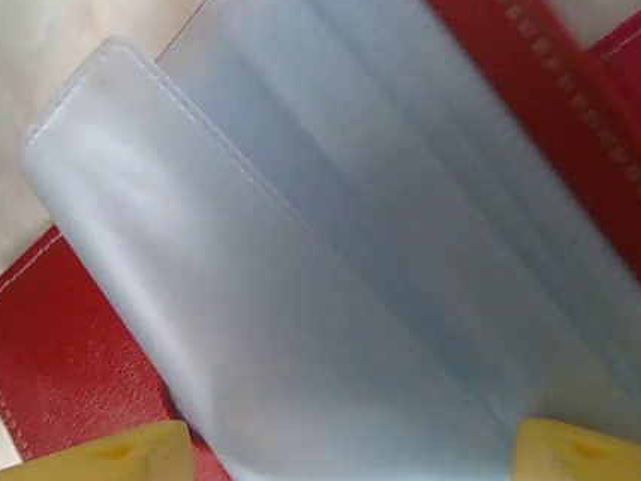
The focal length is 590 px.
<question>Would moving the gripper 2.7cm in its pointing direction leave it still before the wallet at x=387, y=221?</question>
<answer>No.</answer>
